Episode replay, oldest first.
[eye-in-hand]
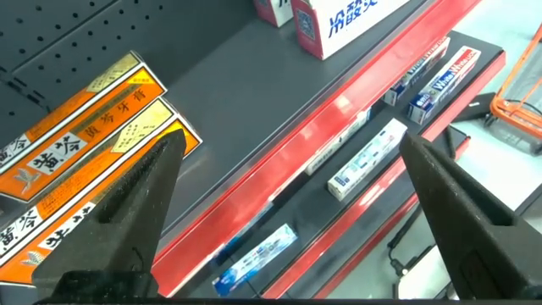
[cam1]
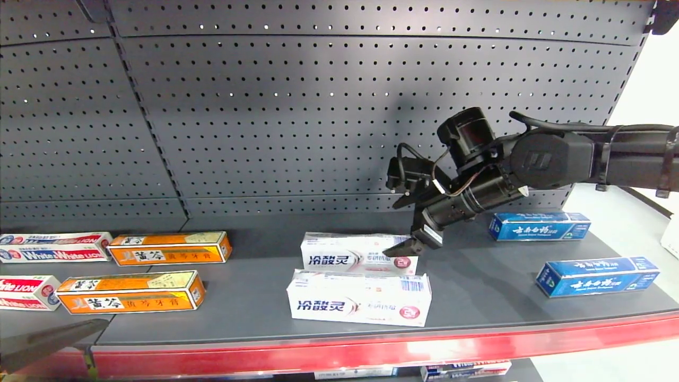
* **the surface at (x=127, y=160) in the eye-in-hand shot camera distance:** 23.0 cm
